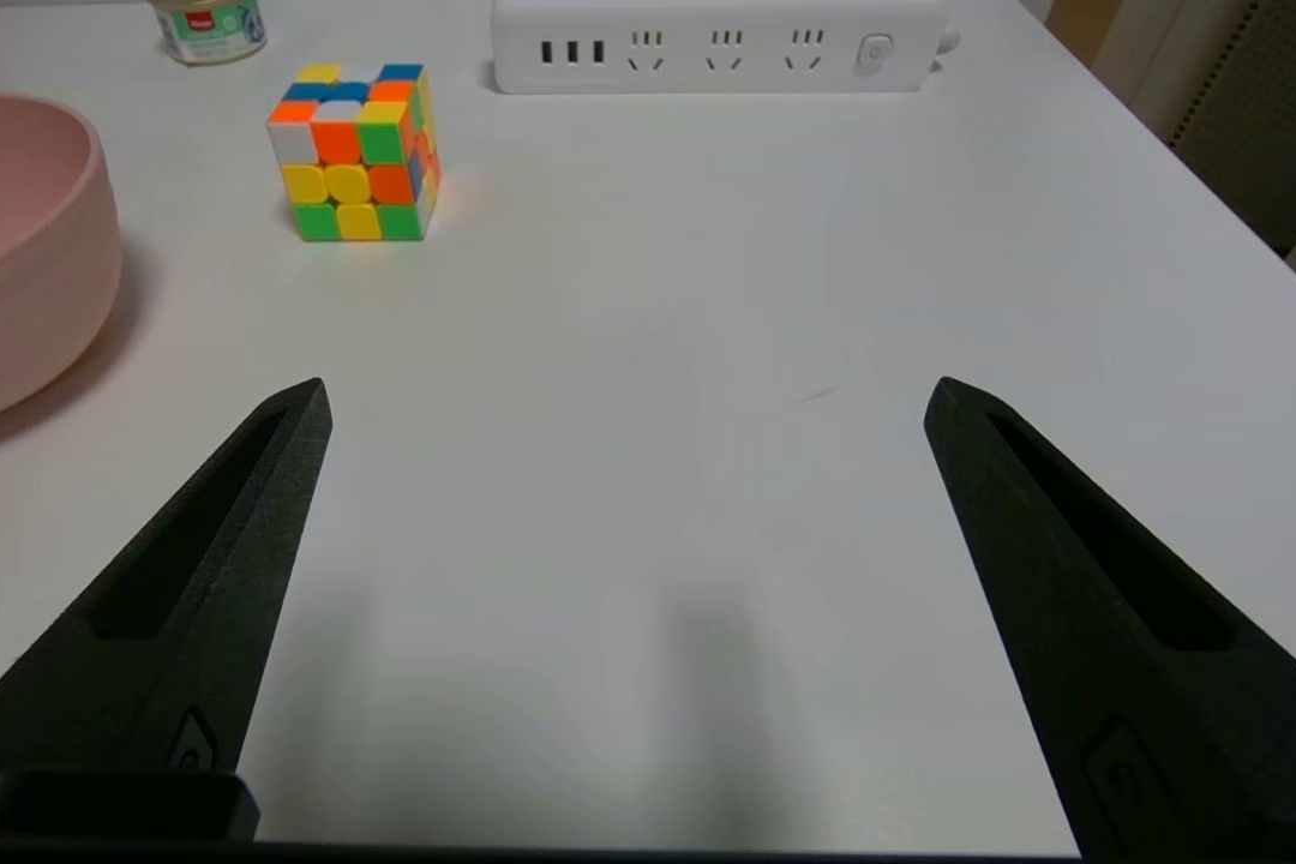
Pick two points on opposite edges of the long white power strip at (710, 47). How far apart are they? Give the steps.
Physical span ≈ 24.1 cm
Endpoints: (492, 47), (941, 47)
Span in pixels = 941 − 492 = 449 px
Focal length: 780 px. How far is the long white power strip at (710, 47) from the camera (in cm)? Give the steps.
Distance = focal length × physical span ÷ span in pixels = 780 × 24.1 ÷ 449 = 41.9 cm
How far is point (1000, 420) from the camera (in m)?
0.103
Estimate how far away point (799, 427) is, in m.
0.268
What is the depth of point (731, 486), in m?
0.252
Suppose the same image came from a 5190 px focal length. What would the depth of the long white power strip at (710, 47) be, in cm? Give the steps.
Distance = focal length × physical span ÷ span in pixels = 5190 × 24.1 ÷ 449 = 278.6 cm
